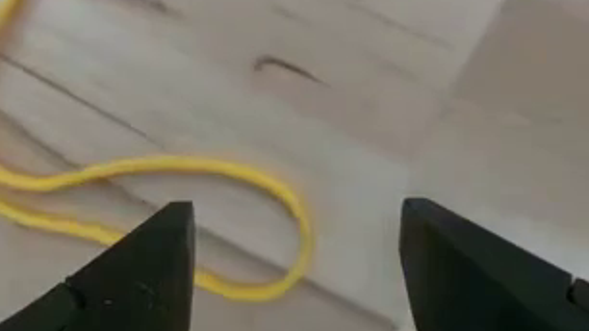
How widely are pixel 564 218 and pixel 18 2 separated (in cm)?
11.1

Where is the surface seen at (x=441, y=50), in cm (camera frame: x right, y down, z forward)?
(2.5, -2.0, 10.8)

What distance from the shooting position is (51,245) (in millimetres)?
143

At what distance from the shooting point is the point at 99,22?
0.390ft

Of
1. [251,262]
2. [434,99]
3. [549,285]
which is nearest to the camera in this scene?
[549,285]

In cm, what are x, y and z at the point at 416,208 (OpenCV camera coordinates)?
(2.0, 0.7, 10.7)

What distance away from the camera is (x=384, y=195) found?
0.394 feet

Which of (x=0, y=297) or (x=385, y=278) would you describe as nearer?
(x=385, y=278)

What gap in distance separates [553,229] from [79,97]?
9.4 cm

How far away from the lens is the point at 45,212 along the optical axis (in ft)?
0.456

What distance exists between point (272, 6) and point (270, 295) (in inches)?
2.35

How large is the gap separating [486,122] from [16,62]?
0.093 metres

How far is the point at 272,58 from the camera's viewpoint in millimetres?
114

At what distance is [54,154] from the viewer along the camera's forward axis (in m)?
0.133

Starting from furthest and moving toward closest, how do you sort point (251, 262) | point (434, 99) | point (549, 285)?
point (251, 262)
point (434, 99)
point (549, 285)

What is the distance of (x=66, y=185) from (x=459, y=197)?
0.265 feet

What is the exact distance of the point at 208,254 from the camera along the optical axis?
0.440 ft

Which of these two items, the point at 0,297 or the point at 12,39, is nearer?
the point at 12,39

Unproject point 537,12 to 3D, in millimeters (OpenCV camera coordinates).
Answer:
(39, -25, 102)

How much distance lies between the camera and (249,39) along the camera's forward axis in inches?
4.49

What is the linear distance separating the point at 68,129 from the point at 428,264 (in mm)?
78

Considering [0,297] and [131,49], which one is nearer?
[131,49]

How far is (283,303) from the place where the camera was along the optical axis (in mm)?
134
